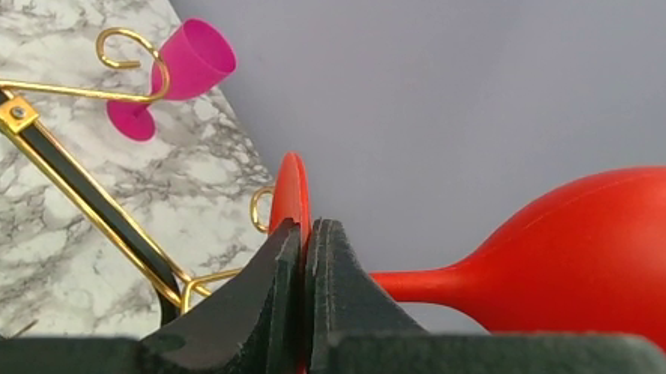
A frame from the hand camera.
| the bowl at (663, 287) L/R | Right. |
